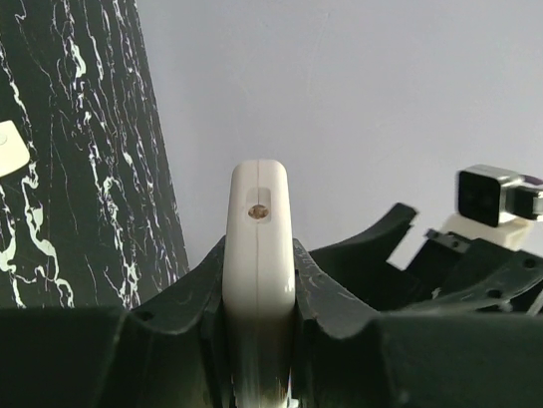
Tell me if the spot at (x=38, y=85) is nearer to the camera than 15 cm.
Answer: no
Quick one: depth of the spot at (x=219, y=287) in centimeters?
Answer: 9.5 cm
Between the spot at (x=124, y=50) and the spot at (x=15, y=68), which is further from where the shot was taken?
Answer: the spot at (x=124, y=50)
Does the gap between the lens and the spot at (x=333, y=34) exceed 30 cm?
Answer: yes
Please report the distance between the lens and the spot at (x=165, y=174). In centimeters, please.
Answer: 67.4 cm
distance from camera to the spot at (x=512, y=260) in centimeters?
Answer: 25.6 cm
